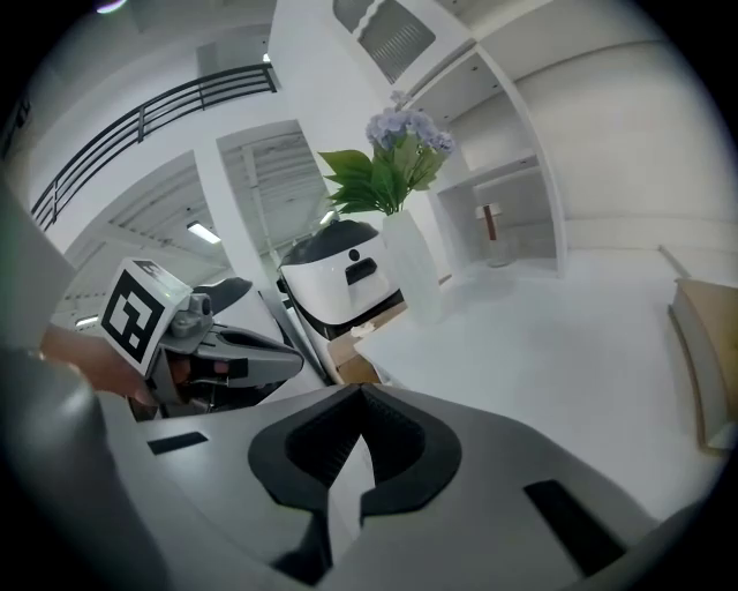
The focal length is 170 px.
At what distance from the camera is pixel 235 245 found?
1.12m

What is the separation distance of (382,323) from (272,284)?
42.67 inches

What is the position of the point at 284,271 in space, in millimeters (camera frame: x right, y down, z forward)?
(-412, -130, 826)

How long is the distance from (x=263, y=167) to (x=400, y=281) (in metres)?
2.93

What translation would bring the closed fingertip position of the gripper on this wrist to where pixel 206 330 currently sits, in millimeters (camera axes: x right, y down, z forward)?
(-159, -18, 37)

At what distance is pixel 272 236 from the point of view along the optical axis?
3.71 m

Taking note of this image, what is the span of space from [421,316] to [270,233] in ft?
14.34

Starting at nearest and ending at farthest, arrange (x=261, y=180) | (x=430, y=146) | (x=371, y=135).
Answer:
(x=430, y=146) → (x=371, y=135) → (x=261, y=180)

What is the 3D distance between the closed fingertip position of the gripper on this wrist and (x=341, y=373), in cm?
40.3

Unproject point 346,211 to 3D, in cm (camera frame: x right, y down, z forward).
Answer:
(-3.4, -15.3, 29.0)

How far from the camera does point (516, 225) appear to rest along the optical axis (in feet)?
1.40

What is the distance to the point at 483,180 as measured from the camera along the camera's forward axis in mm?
393

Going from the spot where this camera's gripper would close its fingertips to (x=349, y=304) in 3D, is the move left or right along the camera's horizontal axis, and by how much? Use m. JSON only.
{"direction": "left", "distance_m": 0.061}

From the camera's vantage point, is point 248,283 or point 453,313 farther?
point 248,283

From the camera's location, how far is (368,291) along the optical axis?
789mm

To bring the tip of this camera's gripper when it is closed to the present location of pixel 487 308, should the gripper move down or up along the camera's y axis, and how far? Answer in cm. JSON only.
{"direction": "up", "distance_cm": 3.3}

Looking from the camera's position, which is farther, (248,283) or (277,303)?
(277,303)

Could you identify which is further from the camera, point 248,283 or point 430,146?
point 248,283

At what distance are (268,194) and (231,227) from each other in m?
2.36

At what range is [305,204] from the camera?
12.584 ft

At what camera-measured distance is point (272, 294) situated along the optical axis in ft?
4.12

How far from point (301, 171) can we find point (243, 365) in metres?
3.49

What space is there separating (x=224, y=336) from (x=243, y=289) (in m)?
0.61

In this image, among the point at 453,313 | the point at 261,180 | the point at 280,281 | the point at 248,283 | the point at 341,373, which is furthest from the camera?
the point at 261,180

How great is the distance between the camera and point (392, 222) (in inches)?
10.36

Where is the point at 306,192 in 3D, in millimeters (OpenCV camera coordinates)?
(-1338, -2365, 3447)

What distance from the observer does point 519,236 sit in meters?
0.43
